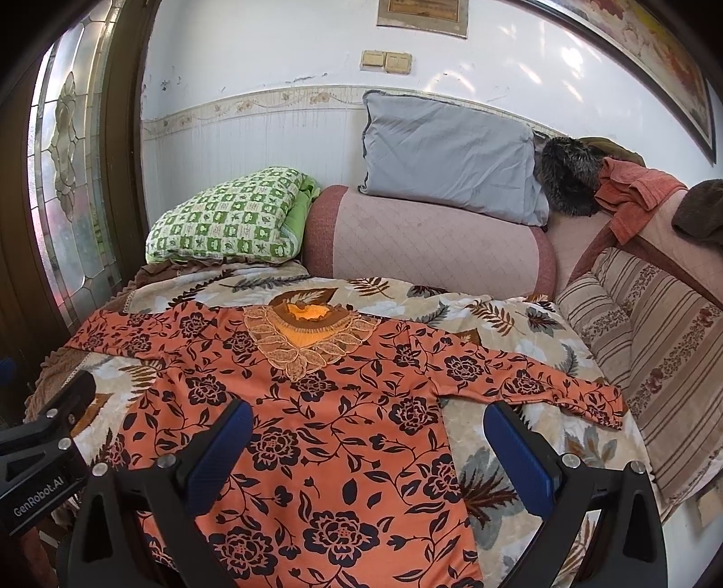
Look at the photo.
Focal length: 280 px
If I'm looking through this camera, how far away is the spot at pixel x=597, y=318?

approximately 22.5 in

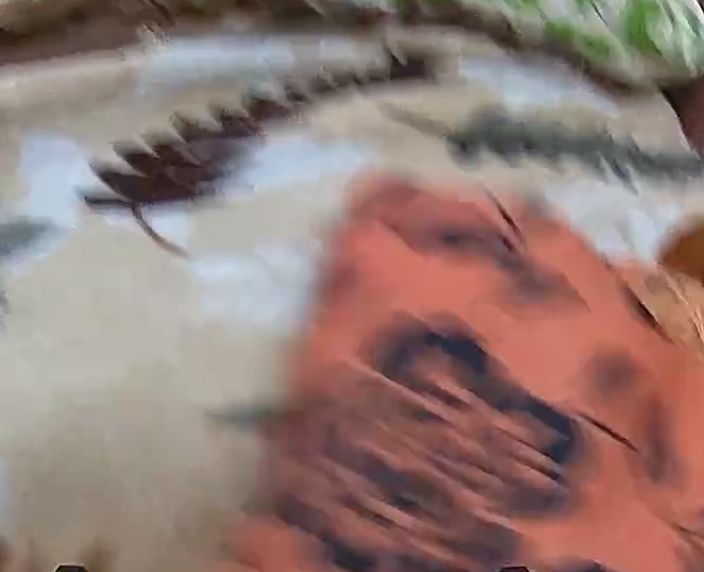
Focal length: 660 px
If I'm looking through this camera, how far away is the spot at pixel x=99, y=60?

approximately 12.4 in

